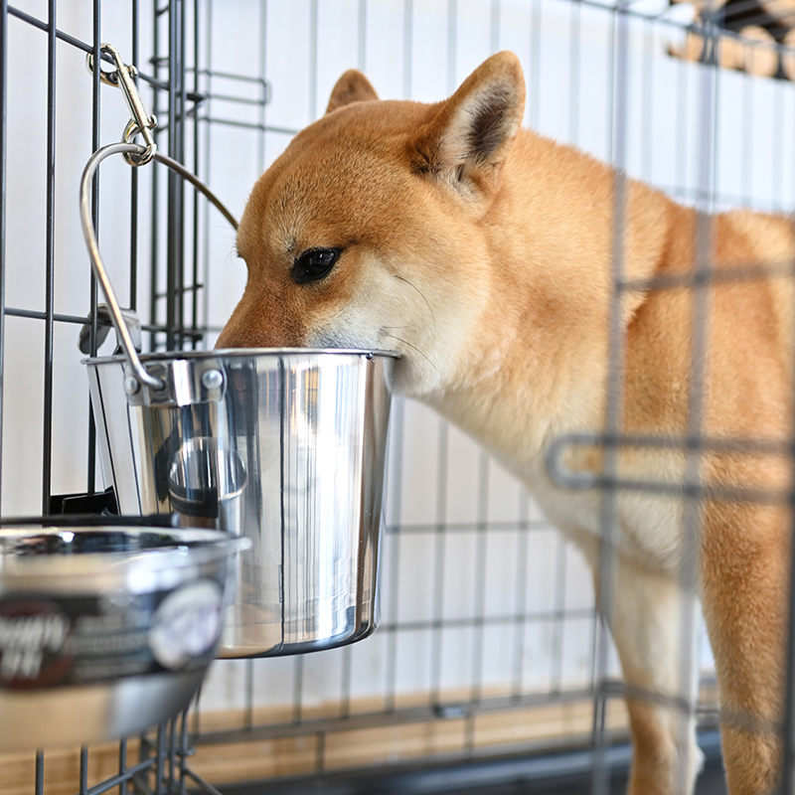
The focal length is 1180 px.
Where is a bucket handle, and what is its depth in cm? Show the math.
Pixel: (98, 257)
Edges: (132, 144), (132, 391)
Apparent size = 391 - 144 = 247 px
True size ≈ 12.0 cm
Depth = focal length * true size / apparent size = 1180 * 12.0 / 247 = 57.3 cm
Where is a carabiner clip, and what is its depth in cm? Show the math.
Pixel: (132, 104)
Edges: (105, 44), (150, 161)
Apparent size = sqrt((150 - 105)^2 + (161 - 44)^2) = 125 px
True size ≈ 6.9 cm
Depth = focal length * true size / apparent size = 1180 * 6.9 / 125 = 65.1 cm
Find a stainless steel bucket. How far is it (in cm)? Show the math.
Pixel: (255, 465)
Edges: (80, 183), (367, 632)
Apparent size = sqrt((367 - 80)^2 + (632 - 183)^2) = 533 px
True size ≈ 27.0 cm
Depth = focal length * true size / apparent size = 1180 * 27.0 / 533 = 59.8 cm
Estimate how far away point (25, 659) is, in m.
0.461
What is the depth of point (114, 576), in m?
0.457
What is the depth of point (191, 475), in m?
0.596
